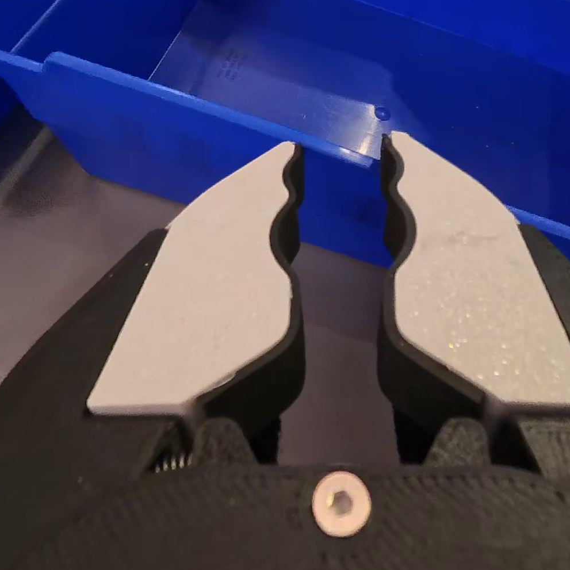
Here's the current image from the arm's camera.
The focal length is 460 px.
Query: I'm wondering how far the spot at pixel 108,91 is from the spot at pixel 331,429. (in millimeters) No need to be exact. Leave out the unit.
Result: 156
Query: Distance between the spot at pixel 274,341 and the spot at pixel 367,98 please
(in millimeters) No need to be exact. Leave out the unit.
Result: 228
Query: Find the real distance, not the image one, between the spot at pixel 264,275 and the spot at pixel 450,298. (in millimeters) No need to be exact. Leave out the unit.
Result: 32
Query: which one closer to camera, the spot at pixel 367,98 or the spot at pixel 450,298?
Result: spot at pixel 450,298
Query: What's the z-distance of the spot at pixel 108,91 from the camera in millimeters? No need to be exact. Leave out the unit.
Result: 144
Query: Give me the difference in range between the spot at pixel 331,429 and the spot at pixel 274,341, the first being farther. (in millimeters) No need to be exact. Leave out the unit.
Result: 136
Query: Please tell me the depth of the spot at pixel 382,2 as seen from the camera. (in millimeters) No need to be exact. Leave out the unit.
Result: 279
